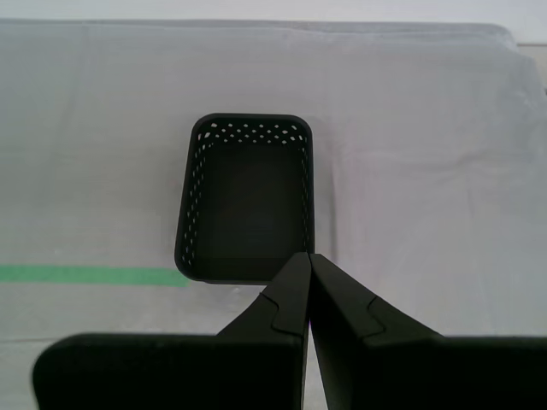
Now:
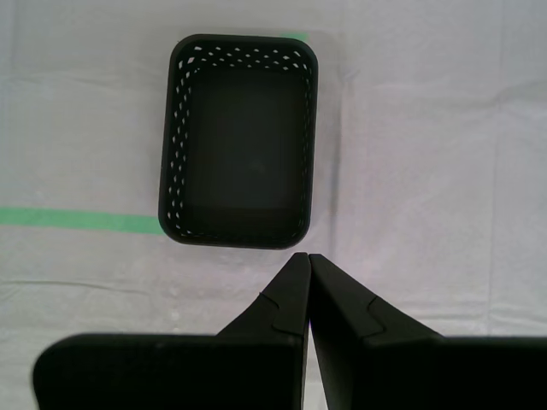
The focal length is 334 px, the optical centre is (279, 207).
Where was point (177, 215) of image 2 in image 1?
[189, 262]
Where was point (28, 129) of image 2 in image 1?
[59, 195]
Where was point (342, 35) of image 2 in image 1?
[328, 118]
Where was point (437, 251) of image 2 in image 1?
[435, 292]
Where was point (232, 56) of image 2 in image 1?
[241, 132]
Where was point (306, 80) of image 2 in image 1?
[302, 149]
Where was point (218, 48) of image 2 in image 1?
[230, 124]
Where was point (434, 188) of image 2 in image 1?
[422, 234]
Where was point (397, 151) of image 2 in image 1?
[385, 205]
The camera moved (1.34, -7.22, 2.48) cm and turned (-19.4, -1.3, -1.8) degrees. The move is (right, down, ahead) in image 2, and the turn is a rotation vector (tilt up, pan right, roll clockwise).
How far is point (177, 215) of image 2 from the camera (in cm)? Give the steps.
In image 1: (189, 262)
Lens distortion: small
Corrected for the turn = (189, 262) rotated by (19.4, 1.3, 1.8) degrees = (197, 145)
Shift in y = 145 - 215 = -70 px
Pixels from centre = 145 - 207 = -62 px
Depth = (focal length × move down - pixels from centre × move ahead) / shift = (334 × (-7.22) - (-62) × 2.48) / (-70) = (-2411.48 - (-153.76)) / (-70) = -2257.72 / (-70) = 32.3 cm
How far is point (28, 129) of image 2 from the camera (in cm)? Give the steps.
In image 1: (59, 195)
Lens distortion: small
Corrected for the turn = (59, 195) rotated by (19.4, 1.3, 1.8) degrees = (56, 69)
Shift in y = 69 - 129 = -60 px
Pixels from centre = 69 - 207 = -138 px
Depth = (focal length × move down - pixels from centre × move ahead) / shift = (334 × (-7.22) - (-138) × 2.48) / (-60) = (-2411.48 - (-342.24)) / (-60) = -2069.24 / (-60) = 34.5 cm
